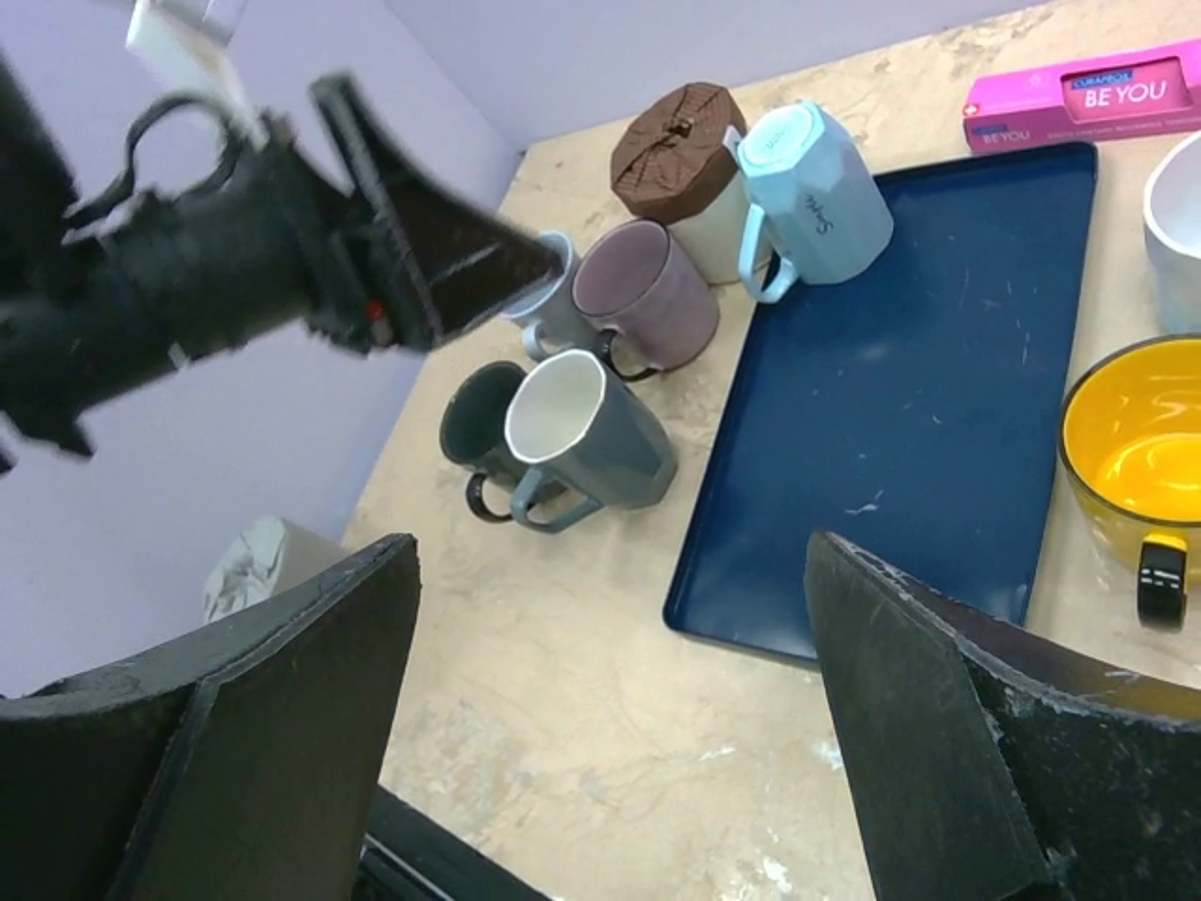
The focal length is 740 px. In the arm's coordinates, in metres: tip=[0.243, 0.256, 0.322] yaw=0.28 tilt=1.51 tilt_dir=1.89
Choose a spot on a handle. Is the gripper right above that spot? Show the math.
Handle: at (1166, 554)
Going straight down, the gripper lands at: (976, 800)
Offset right in the picture ≈ 0.107 m
Offset up in the picture ≈ 0.065 m
Picture right, in the arm's axes = (cos(yaw), sin(yaw)) = (cos(0.28), sin(0.28)) = (0.961, 0.276)
Picture up, in the arm's axes = (-sin(yaw), cos(yaw)) = (-0.276, 0.961)
Move = offset right × picture right + offset up × picture up = 0.107 × (0.961, 0.276) + 0.065 × (-0.276, 0.961) = (0.085, 0.092) m
New position = tip + move = (0.243, 0.256) + (0.085, 0.092) = (0.328, 0.348) m
Length of the move = √(0.085² + 0.092²) = 0.125 m
Lined up (within 0.02 m)? 0.125 ≥ 0.02, so no
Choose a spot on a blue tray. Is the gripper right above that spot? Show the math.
Blue tray: at (890, 421)
Going straight down, the gripper lands at: (976, 800)
Offset right in the picture ≈ 0.009 m, after correcting for the viewing angle (in raw pixels, the point is left of the landing spot)
Offset up in the picture ≈ 0.220 m
Picture right, in the arm's axes = (cos(yaw), sin(yaw)) = (cos(0.28), sin(0.28)) = (0.961, 0.276)
Picture up, in the arm's axes = (-sin(yaw), cos(yaw)) = (-0.276, 0.961)
Move = offset right × picture right + offset up × picture up = 0.009 × (0.961, 0.276) + 0.220 × (-0.276, 0.961) = (-0.052, 0.214) m
New position = tip + move = (0.243, 0.256) + (-0.052, 0.214) = (0.191, 0.470) m
Length of the move = √((-0.052)² + 0.214²) = 0.220 m
Lined up (within 0.02 m)? 0.220 ≥ 0.02, so no
